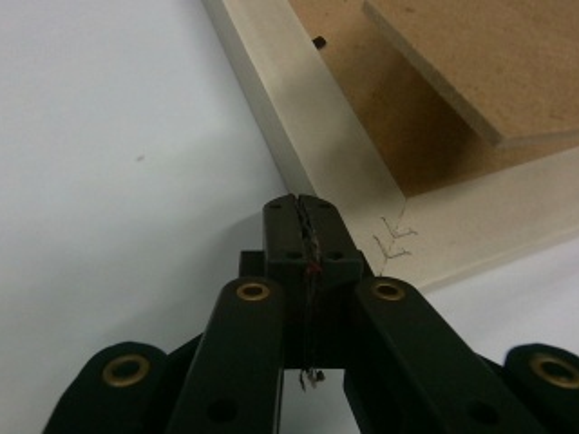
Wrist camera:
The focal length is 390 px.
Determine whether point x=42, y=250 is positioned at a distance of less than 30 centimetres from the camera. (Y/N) Y.
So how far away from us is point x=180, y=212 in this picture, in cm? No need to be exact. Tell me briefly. Close to 13 centimetres.
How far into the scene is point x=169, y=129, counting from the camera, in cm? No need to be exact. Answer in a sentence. I'd estimate 15 centimetres.
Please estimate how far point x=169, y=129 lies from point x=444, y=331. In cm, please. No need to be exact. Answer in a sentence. I'd say 12 centimetres.
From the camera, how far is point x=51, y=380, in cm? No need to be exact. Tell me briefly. About 10 centimetres from the camera.
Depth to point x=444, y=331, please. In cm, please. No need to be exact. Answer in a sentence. The depth is 6 centimetres.
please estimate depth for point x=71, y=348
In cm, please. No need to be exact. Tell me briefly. Maybe 11 centimetres.
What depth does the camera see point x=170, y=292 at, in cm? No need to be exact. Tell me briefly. About 12 centimetres from the camera.
